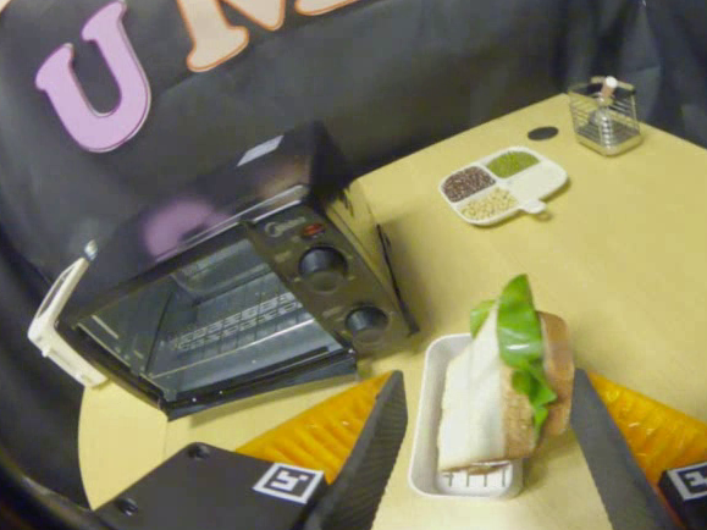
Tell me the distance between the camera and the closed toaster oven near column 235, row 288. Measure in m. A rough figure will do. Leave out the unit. 0.49
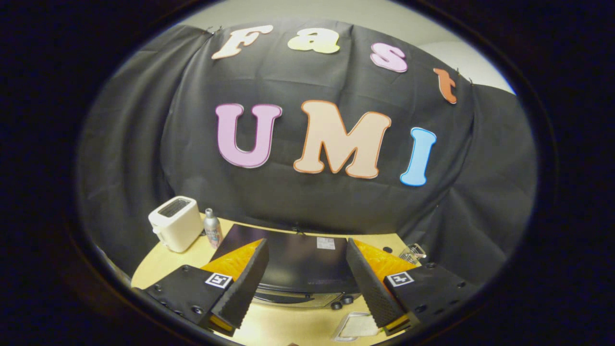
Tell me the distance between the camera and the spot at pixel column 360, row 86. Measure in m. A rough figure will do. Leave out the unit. 0.50
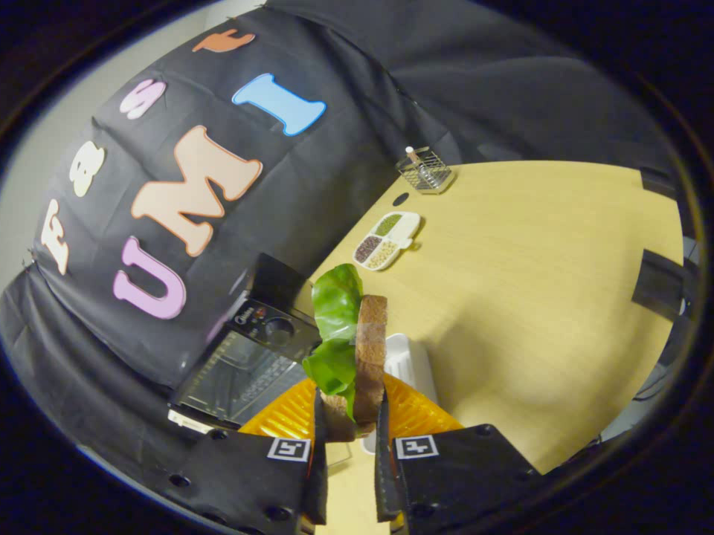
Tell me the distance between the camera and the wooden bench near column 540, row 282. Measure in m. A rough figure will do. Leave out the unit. 0.20
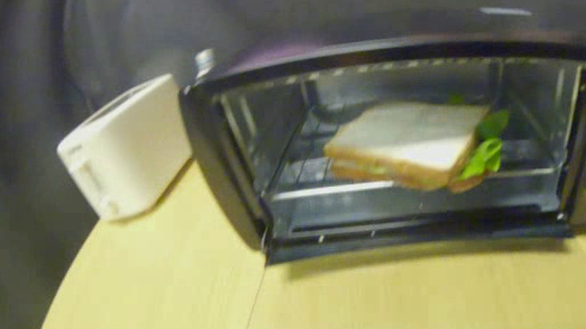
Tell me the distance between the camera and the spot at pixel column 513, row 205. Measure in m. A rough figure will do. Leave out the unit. 0.25
